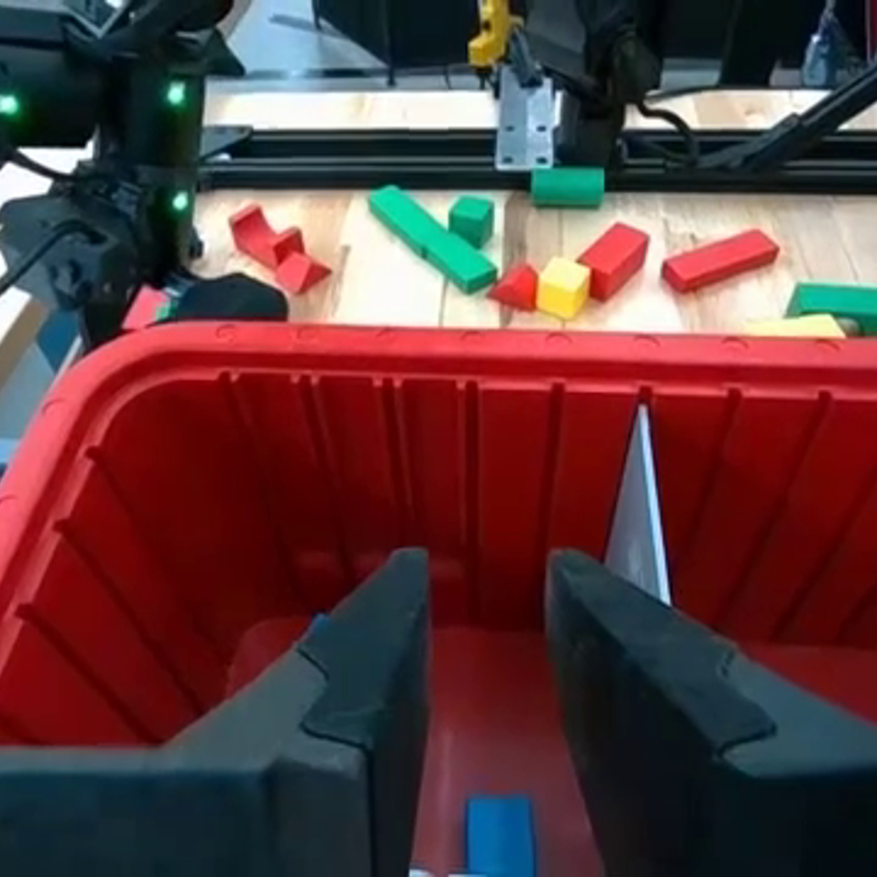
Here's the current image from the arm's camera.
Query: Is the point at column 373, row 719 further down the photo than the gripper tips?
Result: yes
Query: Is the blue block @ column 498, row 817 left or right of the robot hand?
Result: right
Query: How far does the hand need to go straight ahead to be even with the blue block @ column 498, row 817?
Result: 0.168 m
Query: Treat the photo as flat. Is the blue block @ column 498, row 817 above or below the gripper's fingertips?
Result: below
